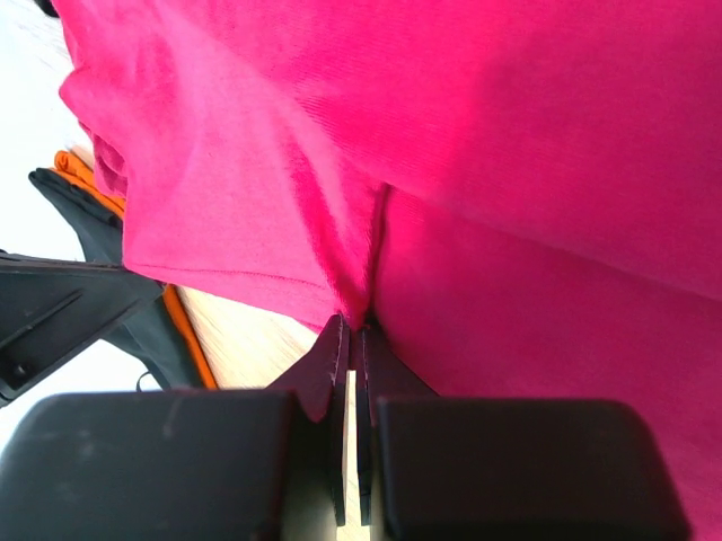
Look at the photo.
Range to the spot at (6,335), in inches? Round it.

~8 inches.

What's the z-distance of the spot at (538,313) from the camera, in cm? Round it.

~9 centimetres.

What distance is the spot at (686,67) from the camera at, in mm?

~57 millimetres.

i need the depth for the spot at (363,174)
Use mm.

~105 millimetres.

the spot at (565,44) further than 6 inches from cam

No.

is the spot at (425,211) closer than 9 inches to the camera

Yes.

